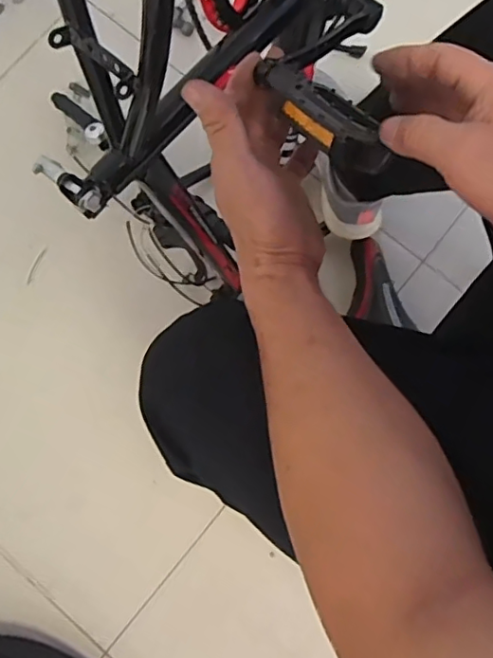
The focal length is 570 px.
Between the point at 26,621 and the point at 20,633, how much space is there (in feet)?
0.055

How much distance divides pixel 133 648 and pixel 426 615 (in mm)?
808

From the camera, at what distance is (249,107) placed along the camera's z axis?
1.345 ft

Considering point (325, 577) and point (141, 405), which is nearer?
point (325, 577)

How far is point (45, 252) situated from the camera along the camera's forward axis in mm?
980

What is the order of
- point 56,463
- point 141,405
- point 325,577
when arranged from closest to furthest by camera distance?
point 325,577, point 141,405, point 56,463

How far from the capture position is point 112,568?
952 mm

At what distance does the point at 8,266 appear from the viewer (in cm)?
97.7

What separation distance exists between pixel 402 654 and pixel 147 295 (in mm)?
805

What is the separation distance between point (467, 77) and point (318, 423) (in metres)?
0.220

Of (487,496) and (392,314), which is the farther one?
(392,314)

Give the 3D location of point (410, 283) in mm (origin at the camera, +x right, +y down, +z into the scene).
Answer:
(286, -82, 973)

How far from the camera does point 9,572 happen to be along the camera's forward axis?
0.909 meters

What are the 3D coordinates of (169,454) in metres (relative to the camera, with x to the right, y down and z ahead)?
(-0.057, 0.093, 0.437)

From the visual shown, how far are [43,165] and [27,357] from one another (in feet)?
1.811

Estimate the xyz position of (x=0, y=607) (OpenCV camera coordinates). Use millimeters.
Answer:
(-370, 418, 903)

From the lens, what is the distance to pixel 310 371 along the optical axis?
12.98 inches

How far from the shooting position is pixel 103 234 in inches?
38.54

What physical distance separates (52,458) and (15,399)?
114 mm

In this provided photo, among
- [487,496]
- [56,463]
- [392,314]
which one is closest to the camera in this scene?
[487,496]

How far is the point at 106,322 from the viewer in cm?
98.8

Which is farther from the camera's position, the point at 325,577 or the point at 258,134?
the point at 258,134

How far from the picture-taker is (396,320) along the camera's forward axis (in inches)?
34.40
